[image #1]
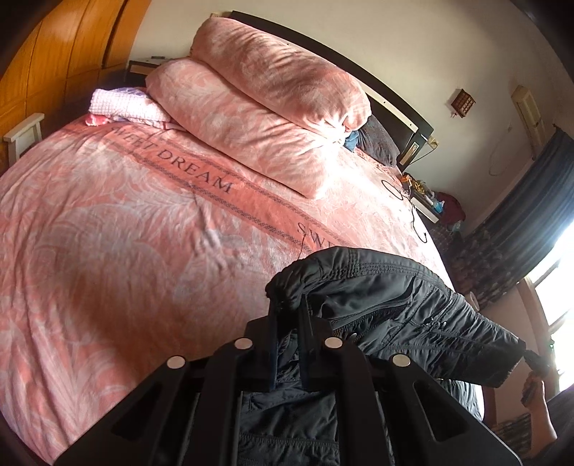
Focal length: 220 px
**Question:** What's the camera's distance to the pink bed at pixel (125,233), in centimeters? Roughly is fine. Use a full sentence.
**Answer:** The camera is separated from the pink bed at pixel (125,233) by 28 centimeters.

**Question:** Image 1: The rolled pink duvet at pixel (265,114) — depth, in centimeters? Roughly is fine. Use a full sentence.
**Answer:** Relative to the camera, the rolled pink duvet at pixel (265,114) sits at a depth of 49 centimeters.

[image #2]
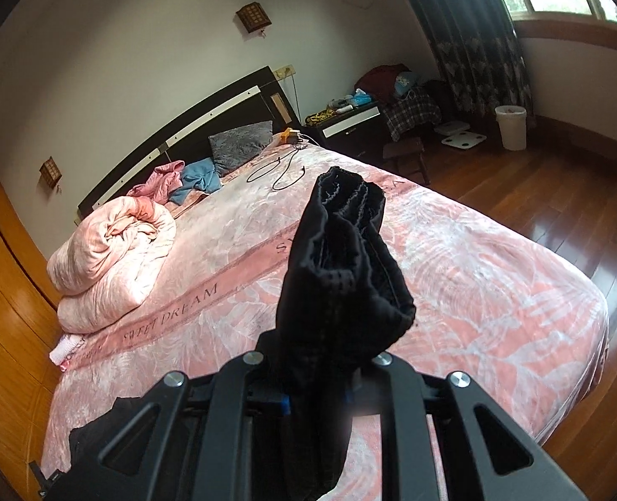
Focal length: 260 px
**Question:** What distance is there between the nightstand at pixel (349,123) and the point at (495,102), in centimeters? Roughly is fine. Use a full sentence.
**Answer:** The 3D distance between the nightstand at pixel (349,123) and the point at (495,102) comes to 122 centimeters.

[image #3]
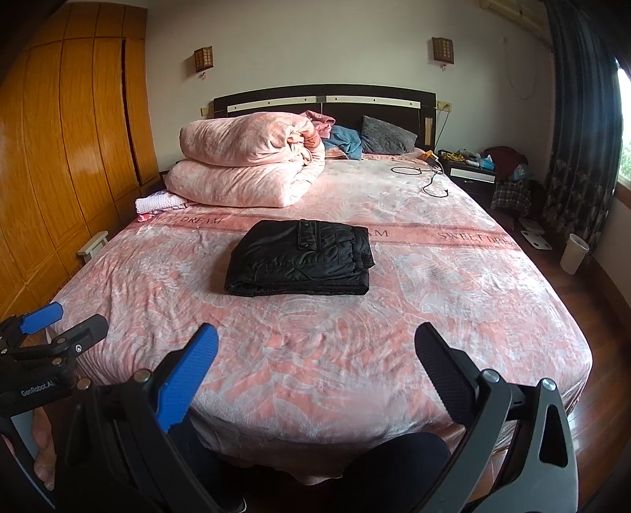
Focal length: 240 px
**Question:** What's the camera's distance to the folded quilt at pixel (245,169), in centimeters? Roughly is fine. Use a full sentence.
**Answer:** The folded quilt at pixel (245,169) is at a depth of 90 centimeters.

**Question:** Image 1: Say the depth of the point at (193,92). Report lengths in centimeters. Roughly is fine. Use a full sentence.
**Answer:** The distance from the camera to the point at (193,92) comes out to 43 centimeters.

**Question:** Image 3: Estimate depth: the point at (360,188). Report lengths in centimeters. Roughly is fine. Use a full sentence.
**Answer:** The depth of the point at (360,188) is 107 centimeters.

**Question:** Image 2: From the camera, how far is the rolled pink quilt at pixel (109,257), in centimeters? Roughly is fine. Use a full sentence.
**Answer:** The depth of the rolled pink quilt at pixel (109,257) is 73 centimeters.

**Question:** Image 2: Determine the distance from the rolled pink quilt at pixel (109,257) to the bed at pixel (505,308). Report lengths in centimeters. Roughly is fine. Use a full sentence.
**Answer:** The rolled pink quilt at pixel (109,257) and the bed at pixel (505,308) sit about 108 centimeters from each other.

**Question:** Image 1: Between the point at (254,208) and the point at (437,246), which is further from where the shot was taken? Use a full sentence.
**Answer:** Between the point at (437,246) and the point at (254,208), the one lying at greater depth is the point at (437,246).

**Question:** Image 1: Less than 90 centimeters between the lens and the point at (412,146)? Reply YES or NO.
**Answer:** NO

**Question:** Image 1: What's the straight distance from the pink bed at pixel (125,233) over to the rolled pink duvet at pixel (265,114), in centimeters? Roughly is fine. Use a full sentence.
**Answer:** The direct distance between the pink bed at pixel (125,233) and the rolled pink duvet at pixel (265,114) works out to 42 centimeters.

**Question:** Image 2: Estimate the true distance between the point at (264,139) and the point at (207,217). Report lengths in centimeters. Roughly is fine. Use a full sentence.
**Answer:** A straight line from the point at (264,139) to the point at (207,217) would be 72 centimeters long.

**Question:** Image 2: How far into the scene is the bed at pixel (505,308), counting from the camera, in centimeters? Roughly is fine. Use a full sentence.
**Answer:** From the lens, the bed at pixel (505,308) is about 25 centimeters away.

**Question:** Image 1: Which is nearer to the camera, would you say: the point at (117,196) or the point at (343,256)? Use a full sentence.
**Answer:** The nearer to the camera, of the point at (117,196) and the point at (343,256), is the point at (343,256).

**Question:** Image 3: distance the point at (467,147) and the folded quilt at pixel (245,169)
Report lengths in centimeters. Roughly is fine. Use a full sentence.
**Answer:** The actual distance between the point at (467,147) and the folded quilt at pixel (245,169) is close to 198 centimeters.

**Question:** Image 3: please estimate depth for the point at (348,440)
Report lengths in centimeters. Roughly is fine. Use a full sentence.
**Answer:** The point at (348,440) sits 29 centimeters from the camera.

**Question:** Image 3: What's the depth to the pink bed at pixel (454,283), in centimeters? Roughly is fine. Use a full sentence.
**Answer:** The depth of the pink bed at pixel (454,283) is 52 centimeters.

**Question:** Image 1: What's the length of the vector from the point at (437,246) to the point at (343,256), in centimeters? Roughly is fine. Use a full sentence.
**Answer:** Going straight from the point at (437,246) to the point at (343,256) covers 254 centimeters.

